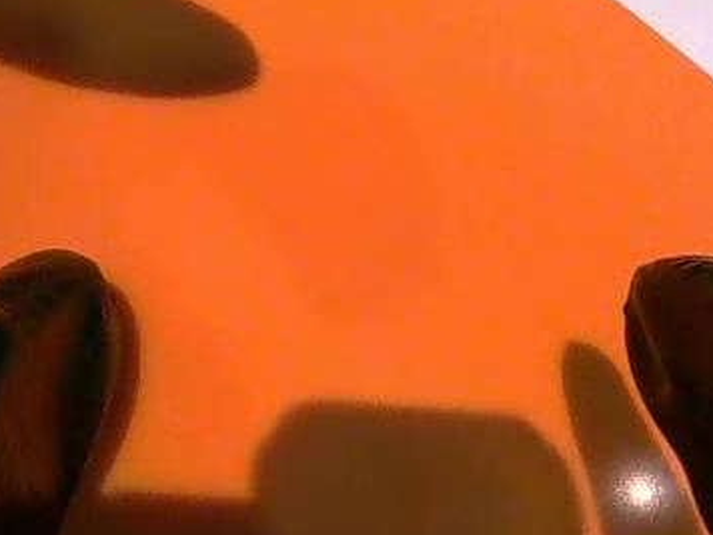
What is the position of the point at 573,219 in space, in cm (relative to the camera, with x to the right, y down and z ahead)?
(3.9, -0.9, 14.7)

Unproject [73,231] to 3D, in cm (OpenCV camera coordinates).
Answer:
(-3.9, -0.5, 10.7)

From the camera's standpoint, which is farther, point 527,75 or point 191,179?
point 527,75

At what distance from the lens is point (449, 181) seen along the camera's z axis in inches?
5.53

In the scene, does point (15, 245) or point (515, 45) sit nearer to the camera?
point (15, 245)

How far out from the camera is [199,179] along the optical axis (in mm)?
119

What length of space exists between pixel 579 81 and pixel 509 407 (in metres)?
0.08

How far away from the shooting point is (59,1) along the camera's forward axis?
0.398ft

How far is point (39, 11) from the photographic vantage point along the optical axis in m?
0.12

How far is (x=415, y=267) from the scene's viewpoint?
0.13 meters

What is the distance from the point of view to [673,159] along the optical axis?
0.531 ft

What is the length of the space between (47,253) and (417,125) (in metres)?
0.07

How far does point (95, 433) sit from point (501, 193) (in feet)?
0.27

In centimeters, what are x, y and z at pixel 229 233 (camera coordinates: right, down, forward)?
(-1.9, -0.5, 11.7)

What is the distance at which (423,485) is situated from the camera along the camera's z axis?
10.9cm

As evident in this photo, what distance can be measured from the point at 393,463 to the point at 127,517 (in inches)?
1.39

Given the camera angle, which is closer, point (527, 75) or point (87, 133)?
point (87, 133)

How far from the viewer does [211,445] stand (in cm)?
10.1

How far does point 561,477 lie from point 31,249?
0.08 metres

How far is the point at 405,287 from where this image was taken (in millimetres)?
125

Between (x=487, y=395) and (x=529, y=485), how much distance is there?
1.4 centimetres
